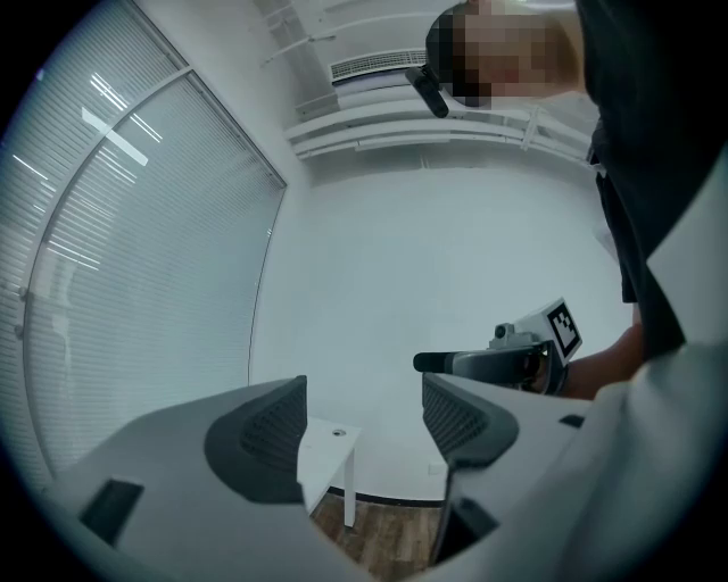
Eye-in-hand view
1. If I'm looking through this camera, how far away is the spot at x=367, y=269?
1.115 metres
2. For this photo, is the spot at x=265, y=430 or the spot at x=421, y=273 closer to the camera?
the spot at x=265, y=430
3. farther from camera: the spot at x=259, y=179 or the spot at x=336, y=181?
the spot at x=336, y=181
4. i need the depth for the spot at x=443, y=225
1.087 metres
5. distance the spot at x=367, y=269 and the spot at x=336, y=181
0.982 metres
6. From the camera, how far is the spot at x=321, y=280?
1.172 metres
